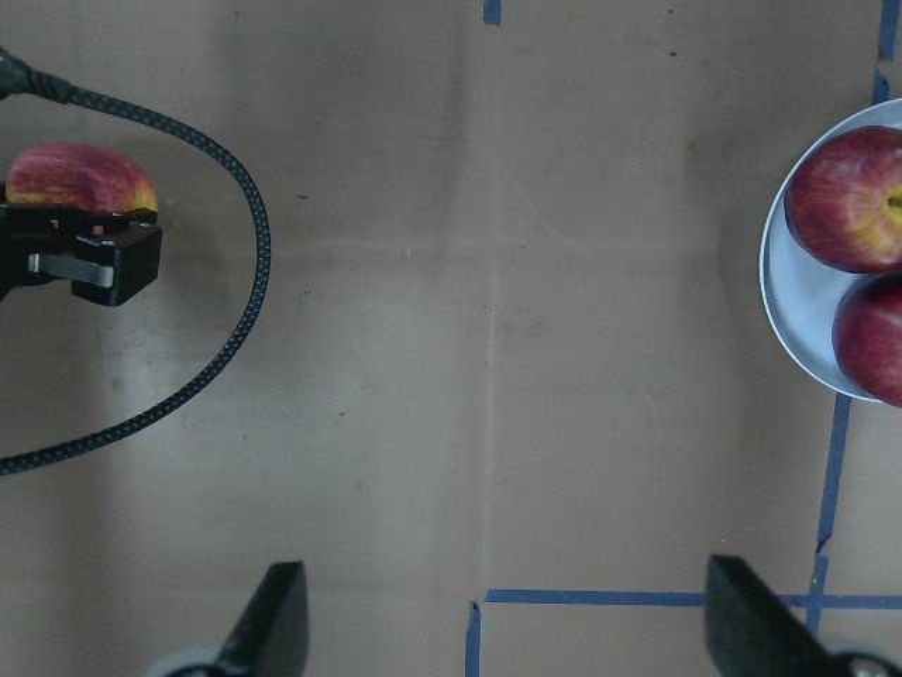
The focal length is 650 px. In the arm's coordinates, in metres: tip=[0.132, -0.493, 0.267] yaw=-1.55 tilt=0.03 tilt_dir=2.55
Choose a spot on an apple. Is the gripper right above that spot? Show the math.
Apple: pixel (843, 193)
Where the gripper would land: (481, 379)
Error right in the picture ≈ 0.187 m
Error up in the picture ≈ 0.109 m
Picture right, in the arm's axes = (cos(yaw), sin(yaw)) = (cos(-1.55), sin(-1.55)) = (0.021, -1.000)
Picture up, in the arm's axes = (-sin(yaw), cos(yaw)) = (1.000, 0.021)
Move = error right * picture right + error up * picture up = 0.187 * (0.021, -1.000) + 0.109 * (1.000, 0.021) = (0.113, -0.185) m
Target = tip + move = (0.132, -0.493) + (0.113, -0.185) = (0.245, -0.678) m
Distance to move = sqrt(0.113^2 + (-0.185)^2) = 0.217 m
Lined up (within 0.02 m)? 0.217 >= 0.02, so no
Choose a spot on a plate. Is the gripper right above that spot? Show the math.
Plate: pixel (804, 289)
Where the gripper would land: (481, 379)
Error right in the picture ≈ 0.202 m
Error up in the picture ≈ 0.056 m
Picture right, in the arm's axes = (cos(yaw), sin(yaw)) = (cos(-1.55), sin(-1.55)) = (0.021, -1.000)
Picture up, in the arm's axes = (-sin(yaw), cos(yaw)) = (1.000, 0.021)
Move = error right * picture right + error up * picture up = 0.202 * (0.021, -1.000) + 0.056 * (1.000, 0.021) = (0.060, -0.201) m
Target = tip + move = (0.132, -0.493) + (0.060, -0.201) = (0.192, -0.694) m
Distance to move = sqrt(0.060^2 + (-0.201)^2) = 0.210 m
Lined up (within 0.02 m)? 0.210 >= 0.02, so no
